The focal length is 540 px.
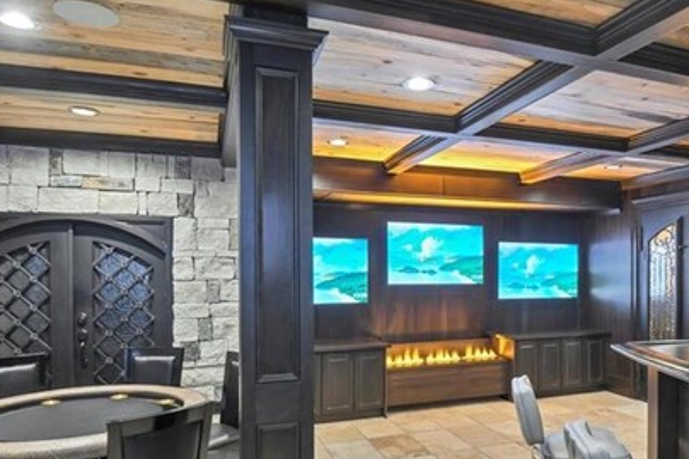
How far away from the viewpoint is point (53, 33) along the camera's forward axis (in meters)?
2.85

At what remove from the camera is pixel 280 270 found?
2.25 meters

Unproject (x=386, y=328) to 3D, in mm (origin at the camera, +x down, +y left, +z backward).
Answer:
(1239, -539, -6641)

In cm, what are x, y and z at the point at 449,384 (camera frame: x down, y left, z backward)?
(187, -127, -625)

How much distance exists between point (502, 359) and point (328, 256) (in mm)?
2523

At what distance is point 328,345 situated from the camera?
5.84 meters

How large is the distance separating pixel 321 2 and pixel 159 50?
1.17m

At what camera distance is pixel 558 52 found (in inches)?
95.6

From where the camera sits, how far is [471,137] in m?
4.07

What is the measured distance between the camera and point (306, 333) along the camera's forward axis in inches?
89.0

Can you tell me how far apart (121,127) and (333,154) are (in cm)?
183

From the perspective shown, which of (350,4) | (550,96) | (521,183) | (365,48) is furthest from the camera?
(521,183)

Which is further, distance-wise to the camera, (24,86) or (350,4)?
(24,86)

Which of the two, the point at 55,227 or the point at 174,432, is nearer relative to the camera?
the point at 174,432

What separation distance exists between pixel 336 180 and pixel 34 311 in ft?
9.31

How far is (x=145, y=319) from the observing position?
5.03m

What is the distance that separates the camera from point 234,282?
5166mm

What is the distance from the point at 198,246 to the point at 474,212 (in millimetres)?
3543

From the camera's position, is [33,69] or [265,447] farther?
[33,69]

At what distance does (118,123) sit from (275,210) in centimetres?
265

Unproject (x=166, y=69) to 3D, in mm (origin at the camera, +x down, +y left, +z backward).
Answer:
(-869, 955, -3244)

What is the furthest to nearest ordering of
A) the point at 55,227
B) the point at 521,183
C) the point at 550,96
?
the point at 521,183 > the point at 55,227 > the point at 550,96

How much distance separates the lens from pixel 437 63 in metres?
2.94
